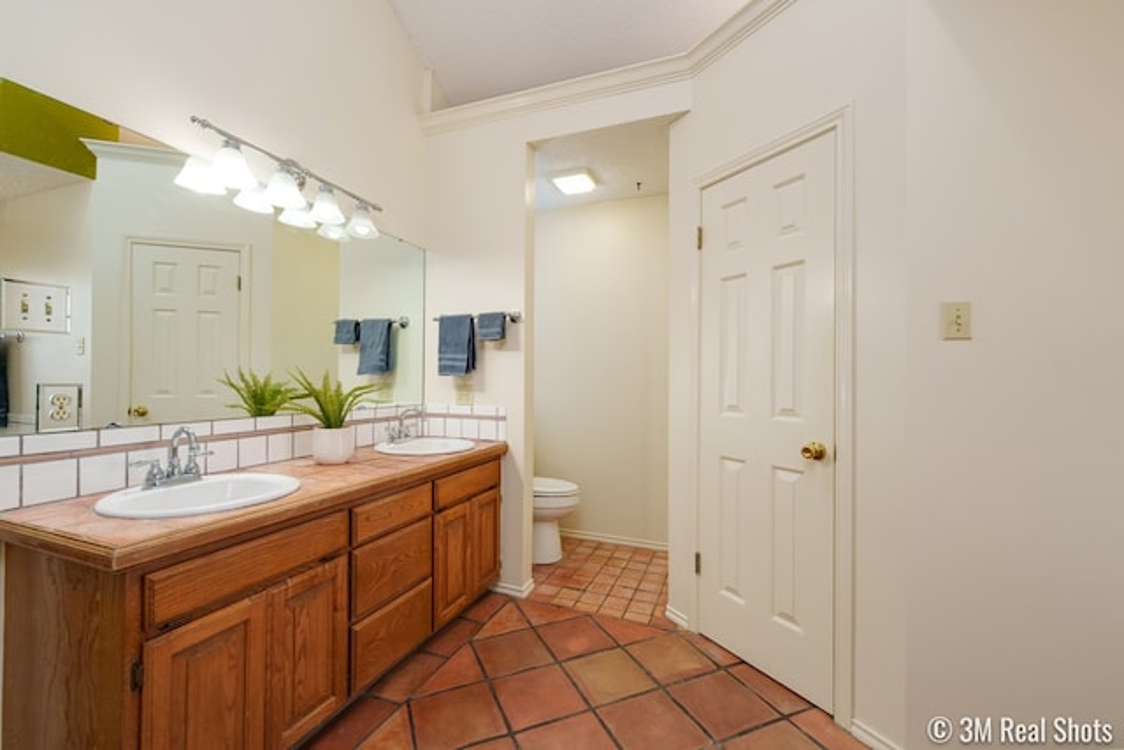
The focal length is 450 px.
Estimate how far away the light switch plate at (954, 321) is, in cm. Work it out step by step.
Endpoints: (956, 301), (956, 340)
Real size: about 11.1 cm
Size in the image = 340 - 301 = 39 px
Depth = focal length * real size / size in the image = 450 * 11.1 / 39 = 128.1 cm
